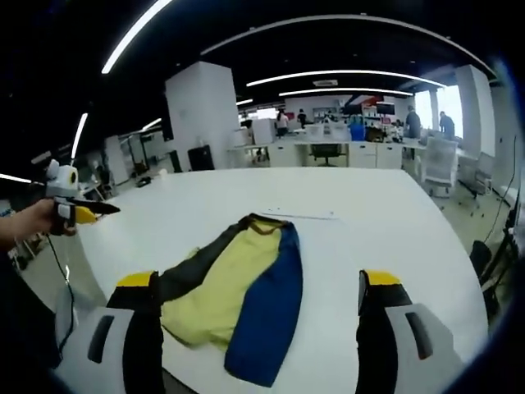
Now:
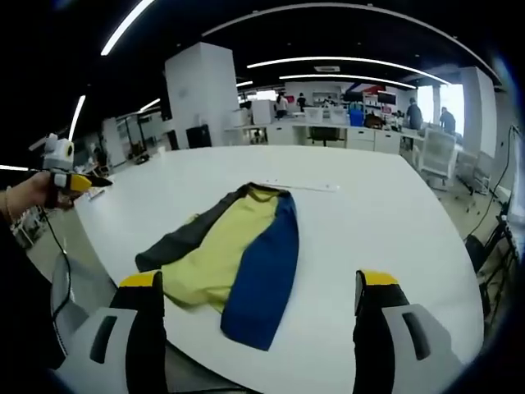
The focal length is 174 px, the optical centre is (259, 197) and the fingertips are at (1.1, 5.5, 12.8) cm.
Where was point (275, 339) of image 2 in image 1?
[279, 376]
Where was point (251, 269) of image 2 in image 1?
[254, 309]
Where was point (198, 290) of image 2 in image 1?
[200, 331]
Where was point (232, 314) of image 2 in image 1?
[236, 353]
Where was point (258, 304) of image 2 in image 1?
[262, 344]
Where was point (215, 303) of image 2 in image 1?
[218, 343]
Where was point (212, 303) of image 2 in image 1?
[216, 343]
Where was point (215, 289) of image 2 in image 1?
[218, 330]
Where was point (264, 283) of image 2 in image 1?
[267, 323]
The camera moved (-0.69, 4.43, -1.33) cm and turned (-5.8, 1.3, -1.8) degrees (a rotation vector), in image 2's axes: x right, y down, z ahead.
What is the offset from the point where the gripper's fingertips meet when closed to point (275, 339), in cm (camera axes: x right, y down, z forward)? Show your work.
Same point in image 1: (279, 376)
Lens distortion: too large to triangulate
Depth by eye ≈ 19.4 cm
Right of the camera ≈ 2.5 cm
Down from the camera ≈ 21.1 cm
Offset = (right, down, depth) - fingertips = (2.5, 21.1, 19.4) - (1.1, 5.5, 12.8) = (1.4, 15.6, 6.6) cm
Between the fingers? no
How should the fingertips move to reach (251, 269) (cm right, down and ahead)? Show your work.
Same point in image 1: (254, 309)
Lens distortion: too large to triangulate
Depth by eye ≈ 30.6 cm
Right of the camera ≈ -1.4 cm
Down from the camera ≈ 13.5 cm
Offset = (right, down, depth) - fingertips = (-1.4, 13.5, 30.6) - (1.1, 5.5, 12.8) = (-2.5, 8.0, 17.8) cm
Between the fingers? no
